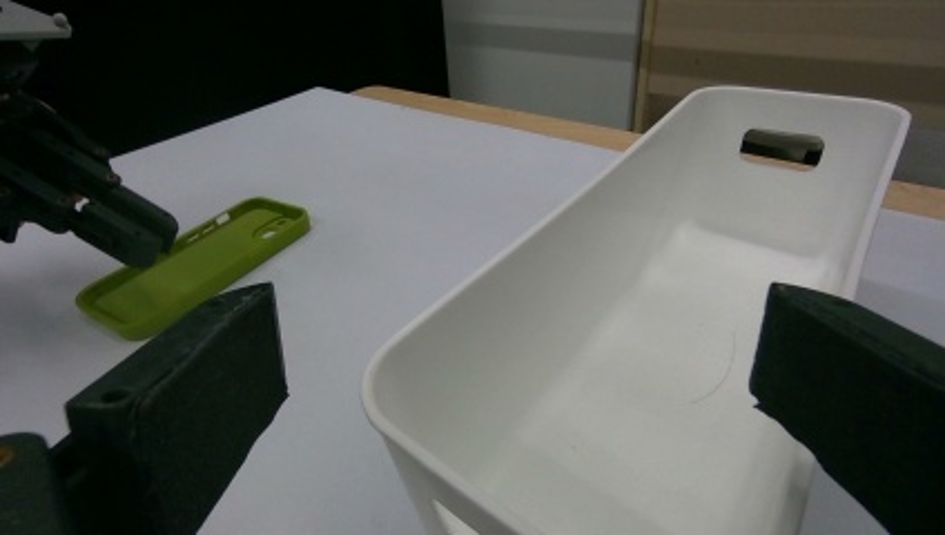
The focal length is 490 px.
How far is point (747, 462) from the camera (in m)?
0.192
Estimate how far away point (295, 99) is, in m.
0.692
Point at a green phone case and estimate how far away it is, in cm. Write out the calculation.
Location: (137, 299)
Opposite edges: (99, 322), (304, 210)
Span in pixels = √((304 − 99)² + (322 − 210)²) = 234 px
True span ≈ 15.2 cm
Depth = focal length × true span / span in pixels = 490 × 15.2 / 234 = 31.8 cm
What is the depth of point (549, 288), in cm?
19.7
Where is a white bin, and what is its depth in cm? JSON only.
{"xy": [569, 422], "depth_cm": 21.6}
